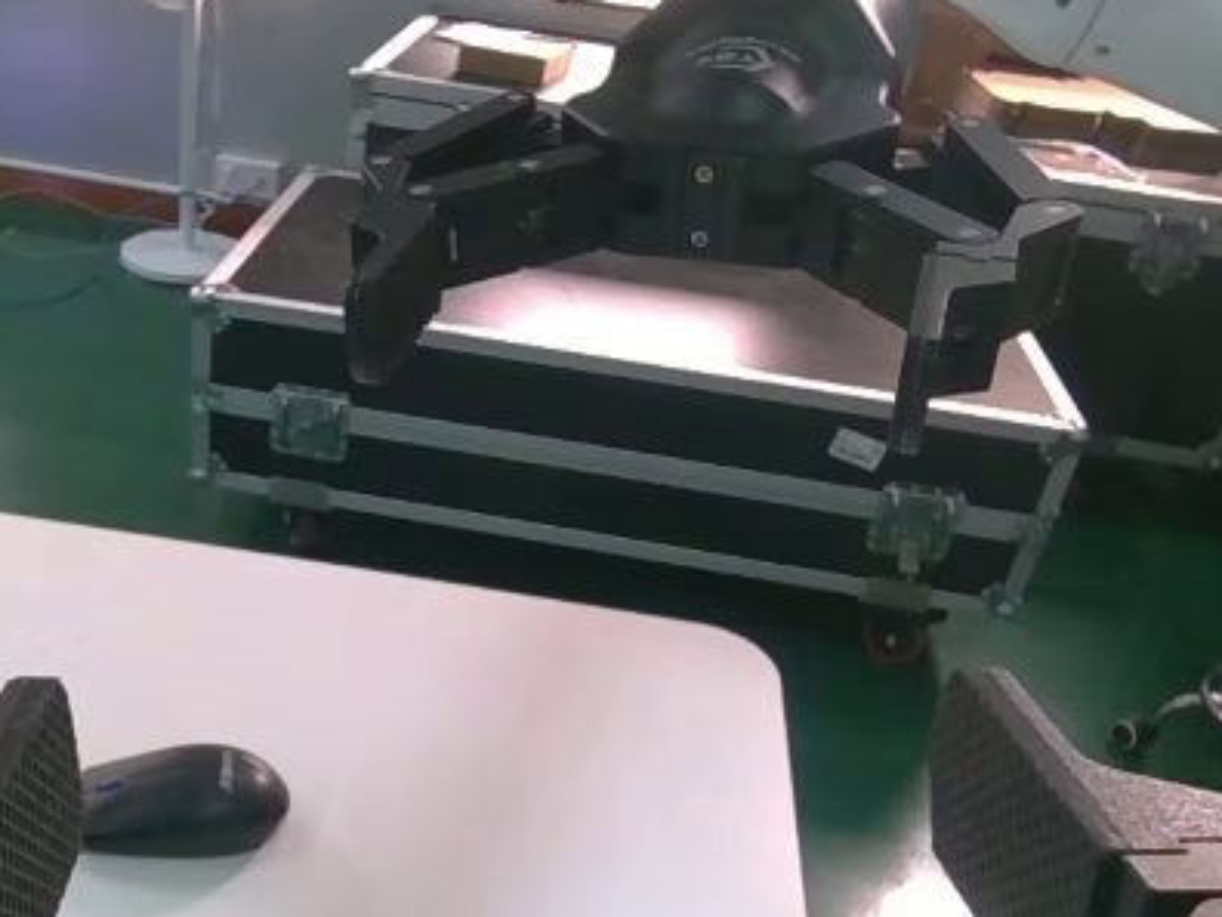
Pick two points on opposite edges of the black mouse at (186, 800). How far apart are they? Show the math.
Real size ≈ 5.2 cm
Endpoints: (186, 748), (186, 856)
Apparent size = 856 - 748 = 108 px
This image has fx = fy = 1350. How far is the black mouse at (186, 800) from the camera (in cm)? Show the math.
Depth = focal length × real size / apparent size = 1350 × 5.2 / 108 = 65.0 cm
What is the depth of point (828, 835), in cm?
185.5
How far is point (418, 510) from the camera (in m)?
2.09
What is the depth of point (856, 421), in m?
1.86
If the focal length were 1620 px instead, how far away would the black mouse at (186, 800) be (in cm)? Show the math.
Depth = focal length × real size / apparent size = 1620 × 5.2 / 108 = 78.0 cm
